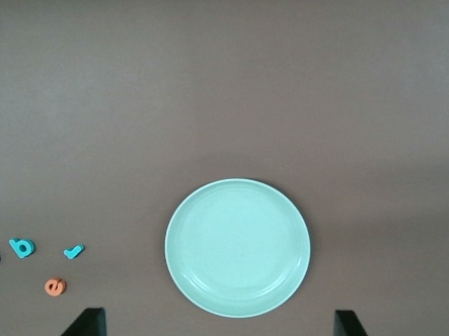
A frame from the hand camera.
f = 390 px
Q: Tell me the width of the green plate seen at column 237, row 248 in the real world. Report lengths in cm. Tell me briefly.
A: 20 cm or so.
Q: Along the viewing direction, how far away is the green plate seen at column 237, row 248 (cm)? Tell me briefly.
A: The green plate seen at column 237, row 248 sits about 56 cm away.
